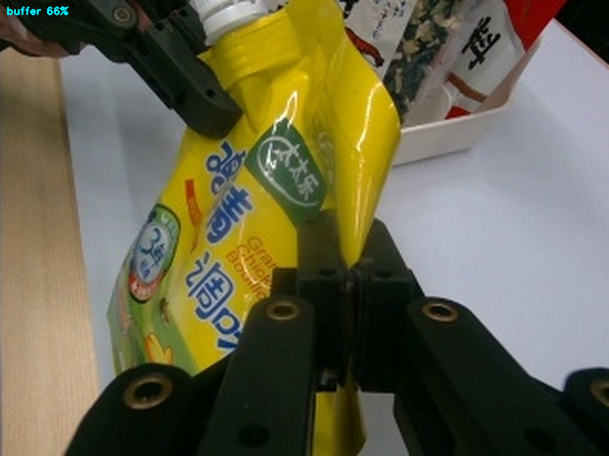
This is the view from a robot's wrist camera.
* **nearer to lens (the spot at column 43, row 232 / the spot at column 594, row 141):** the spot at column 43, row 232
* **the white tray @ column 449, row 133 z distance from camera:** 0.290 m
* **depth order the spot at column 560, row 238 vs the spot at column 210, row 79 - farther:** the spot at column 560, row 238
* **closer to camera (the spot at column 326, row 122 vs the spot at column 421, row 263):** the spot at column 326, row 122
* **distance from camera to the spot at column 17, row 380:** 0.228 m
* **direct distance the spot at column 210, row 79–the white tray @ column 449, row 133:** 0.203 m
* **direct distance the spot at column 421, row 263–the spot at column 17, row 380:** 0.251 m
